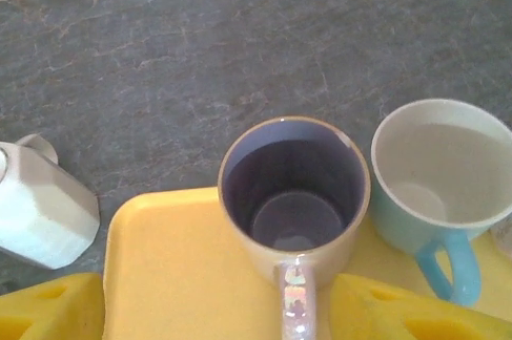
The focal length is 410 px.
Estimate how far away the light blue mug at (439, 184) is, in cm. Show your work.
Physical span: about 10.5 cm
Endpoints: (410, 253), (474, 106)
Span in pixels = sqrt((474 - 410)^2 + (253 - 106)^2) = 160 px
Distance from the camera = focal length * physical span / span in pixels = 410 * 10.5 / 160 = 26.9 cm
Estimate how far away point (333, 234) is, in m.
0.321
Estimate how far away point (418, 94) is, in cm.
38.1
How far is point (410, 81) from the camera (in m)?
0.390
